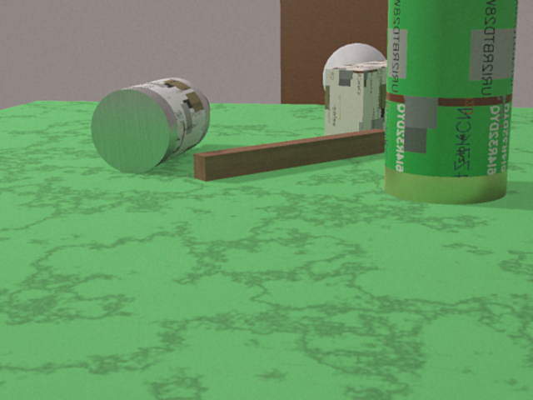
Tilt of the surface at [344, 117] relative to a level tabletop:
90 degrees
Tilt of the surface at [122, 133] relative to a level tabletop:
90 degrees
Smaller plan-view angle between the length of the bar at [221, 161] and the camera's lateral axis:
36 degrees
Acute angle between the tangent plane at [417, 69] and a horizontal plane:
90 degrees
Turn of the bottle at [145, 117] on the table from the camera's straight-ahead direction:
15 degrees
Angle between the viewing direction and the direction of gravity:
76 degrees
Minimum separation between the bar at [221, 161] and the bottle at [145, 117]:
20 millimeters
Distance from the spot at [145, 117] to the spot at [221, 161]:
57 millimeters
